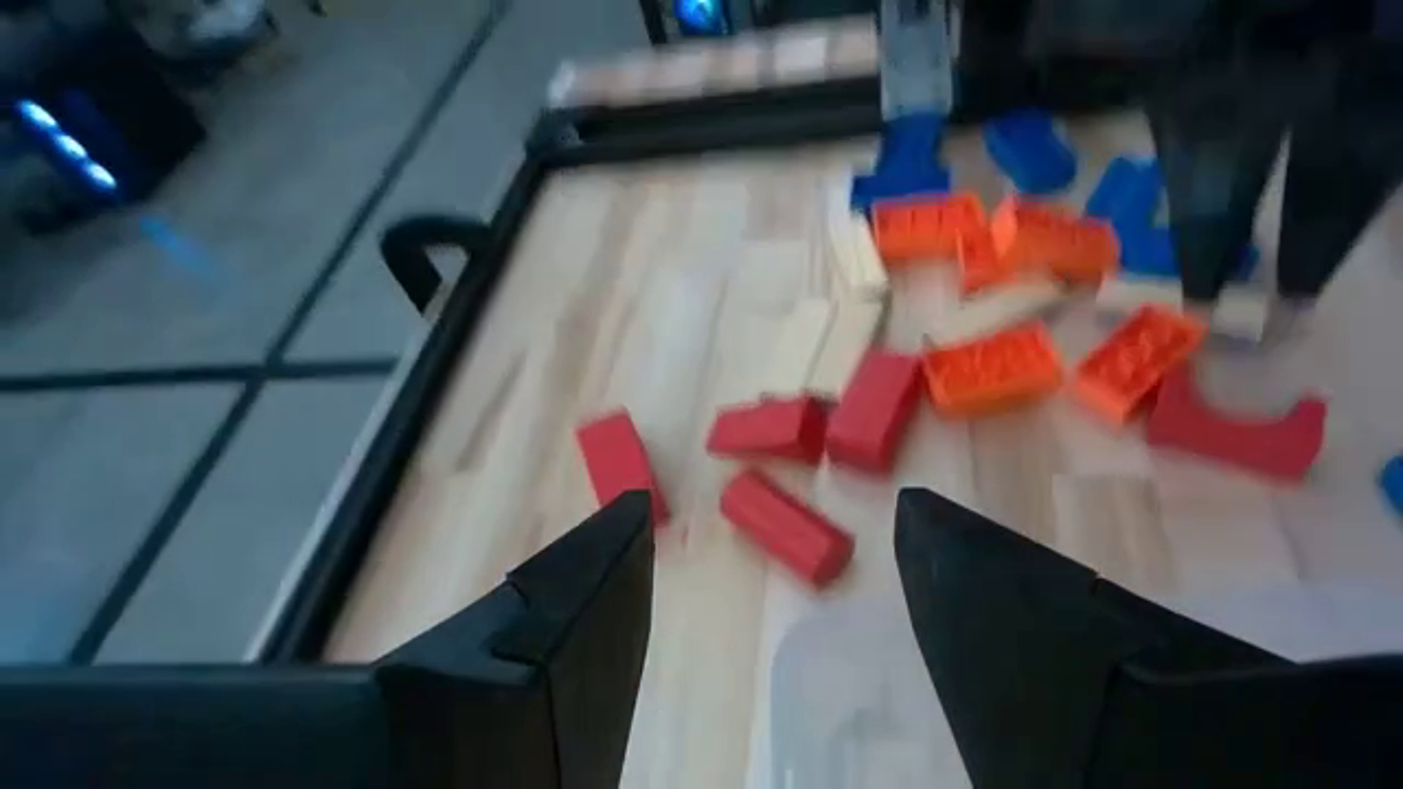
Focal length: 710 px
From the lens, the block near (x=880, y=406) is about 355 mm away.
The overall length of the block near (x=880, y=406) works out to 65 mm.
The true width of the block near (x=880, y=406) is 34 mm.
